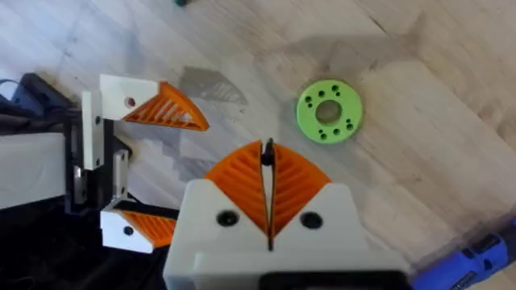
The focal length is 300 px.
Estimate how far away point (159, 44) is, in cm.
42.2
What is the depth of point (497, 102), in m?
0.393
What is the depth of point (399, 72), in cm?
39.6
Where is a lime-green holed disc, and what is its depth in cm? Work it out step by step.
Position in the image: (328, 103)
Edge pixels: (297, 111), (362, 111)
Span in the image = 362 - 297 = 65 px
Real span ≈ 8.8 cm
Depth = focal length × real span / span in the image = 300 × 8.8 / 65 = 40.6 cm
